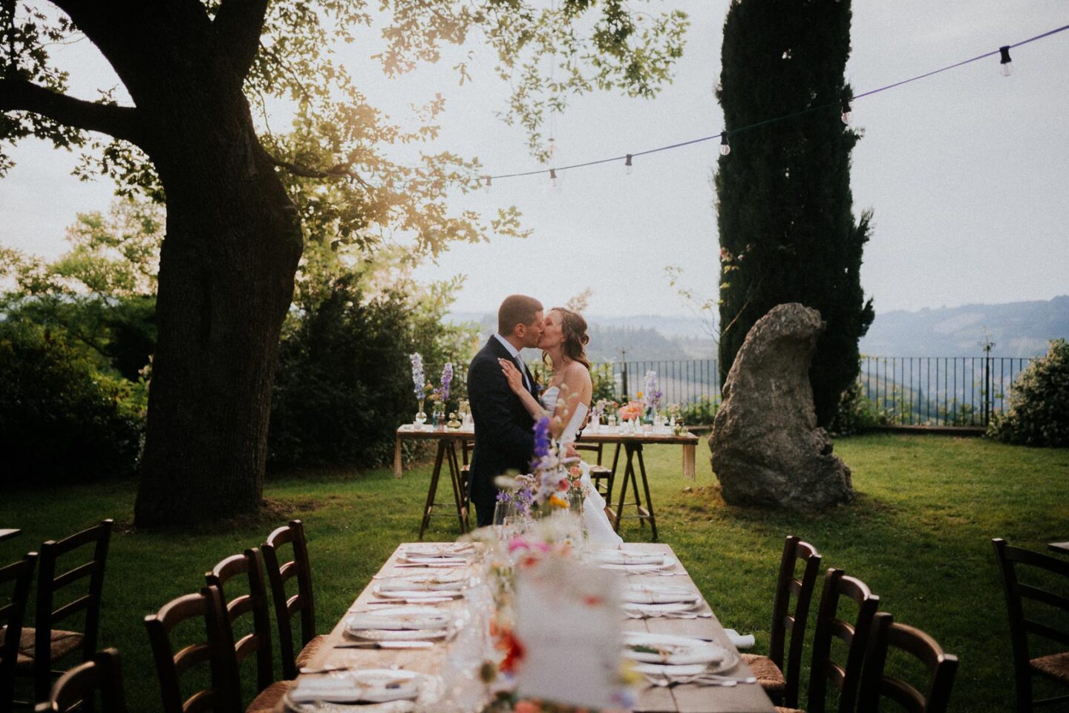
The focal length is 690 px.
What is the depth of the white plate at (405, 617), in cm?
223.2
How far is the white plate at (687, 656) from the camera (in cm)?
197.9
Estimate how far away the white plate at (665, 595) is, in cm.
248.2
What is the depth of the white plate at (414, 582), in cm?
259.8
